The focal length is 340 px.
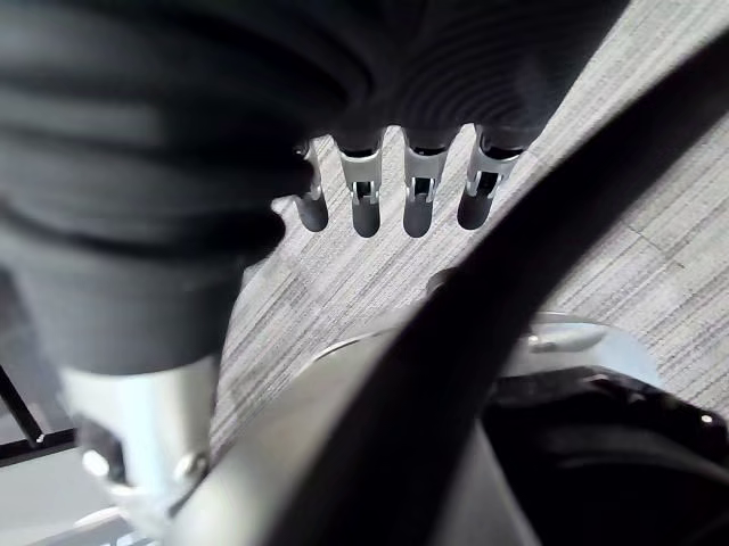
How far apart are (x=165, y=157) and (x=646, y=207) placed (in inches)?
28.21

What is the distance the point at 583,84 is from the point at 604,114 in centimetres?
6.6

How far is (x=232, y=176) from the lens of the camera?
0.045 metres

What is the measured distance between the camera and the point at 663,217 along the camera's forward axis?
541 mm

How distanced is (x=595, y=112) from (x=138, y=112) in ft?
2.499

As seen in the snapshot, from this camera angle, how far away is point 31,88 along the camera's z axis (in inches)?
1.28

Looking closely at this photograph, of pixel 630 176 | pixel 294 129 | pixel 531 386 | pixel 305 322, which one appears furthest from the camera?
pixel 305 322

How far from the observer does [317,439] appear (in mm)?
54

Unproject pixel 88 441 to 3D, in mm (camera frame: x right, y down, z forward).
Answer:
(-47, 28, 60)

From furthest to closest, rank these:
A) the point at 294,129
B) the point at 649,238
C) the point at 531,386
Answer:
1. the point at 649,238
2. the point at 531,386
3. the point at 294,129

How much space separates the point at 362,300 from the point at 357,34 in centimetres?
68.9

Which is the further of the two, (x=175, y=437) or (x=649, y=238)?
(x=649, y=238)

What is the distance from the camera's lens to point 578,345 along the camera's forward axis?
16.1cm

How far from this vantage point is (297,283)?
792mm

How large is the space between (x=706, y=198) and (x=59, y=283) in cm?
76.3

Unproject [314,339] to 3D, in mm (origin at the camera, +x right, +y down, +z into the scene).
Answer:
(-91, 119, 764)

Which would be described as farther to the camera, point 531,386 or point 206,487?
point 531,386

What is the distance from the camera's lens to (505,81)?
0.059 meters

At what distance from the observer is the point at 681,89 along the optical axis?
0.094 meters

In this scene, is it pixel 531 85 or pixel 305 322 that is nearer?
pixel 531 85

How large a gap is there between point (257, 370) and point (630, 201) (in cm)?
82.0

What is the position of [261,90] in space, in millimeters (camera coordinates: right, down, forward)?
(-11, -23, 40)

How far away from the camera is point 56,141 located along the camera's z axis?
0.036 meters
